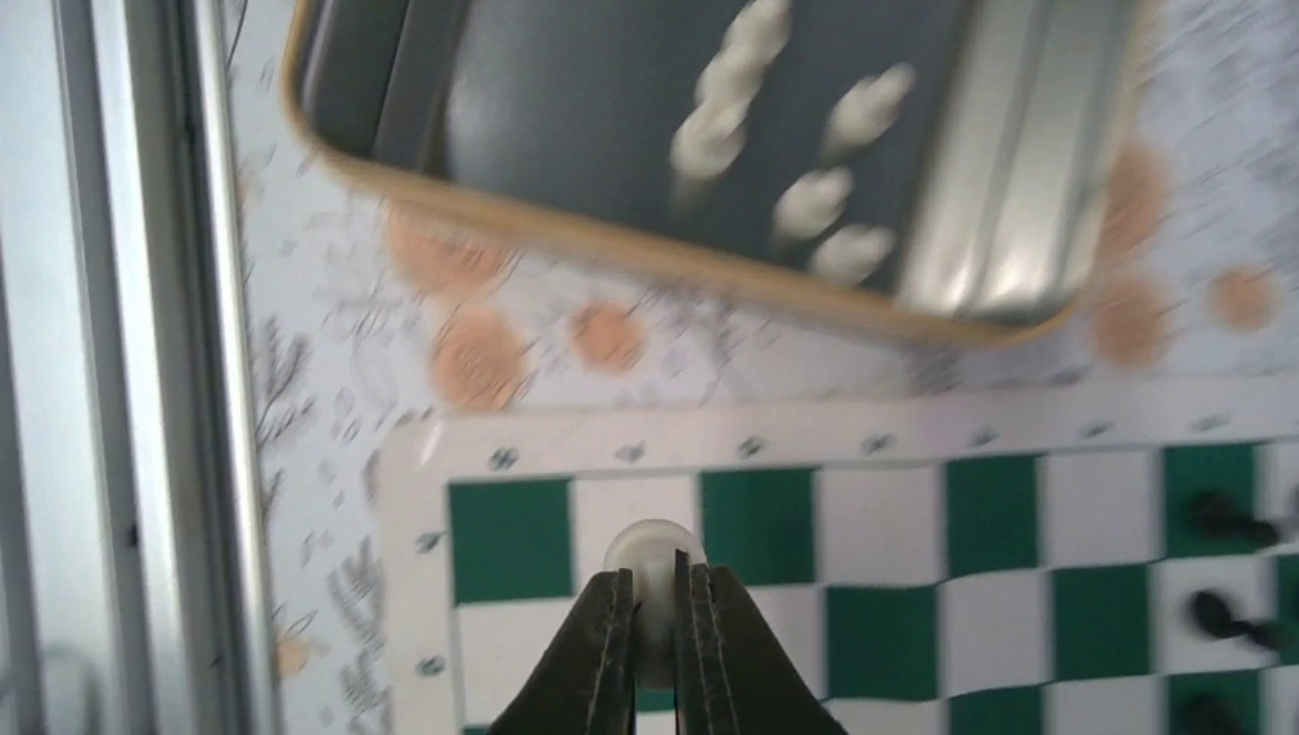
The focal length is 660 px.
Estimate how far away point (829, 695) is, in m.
0.202
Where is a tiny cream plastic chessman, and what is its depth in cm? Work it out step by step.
Pixel: (854, 251)
Edges: (833, 234), (872, 273)
Span in pixels = sqrt((872 - 833)^2 + (273 - 234)^2) = 55 px
True span: about 1.6 cm
Depth = focal length * true span / span in pixels = 660 * 1.6 / 55 = 19.2 cm
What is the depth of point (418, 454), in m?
0.193
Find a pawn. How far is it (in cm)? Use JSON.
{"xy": [1215, 619], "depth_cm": 20.6}
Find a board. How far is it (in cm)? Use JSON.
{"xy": [967, 552], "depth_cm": 20.3}
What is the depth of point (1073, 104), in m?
0.172
